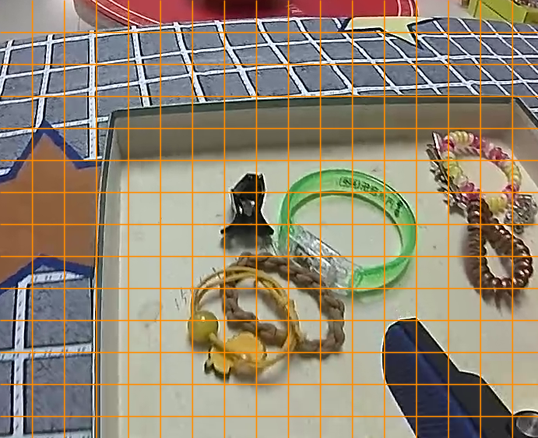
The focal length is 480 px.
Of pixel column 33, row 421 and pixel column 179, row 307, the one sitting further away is pixel column 179, row 307.
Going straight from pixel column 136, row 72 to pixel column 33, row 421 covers 27.7 cm.
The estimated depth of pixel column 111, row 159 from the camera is 25.1 cm.
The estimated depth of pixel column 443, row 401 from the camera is 8.7 cm.
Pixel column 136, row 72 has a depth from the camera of 36.1 cm.
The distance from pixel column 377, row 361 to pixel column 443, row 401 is 13.0 cm.
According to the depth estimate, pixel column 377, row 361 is 21.3 cm from the camera.
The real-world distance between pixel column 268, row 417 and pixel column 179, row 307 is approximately 6.7 cm.
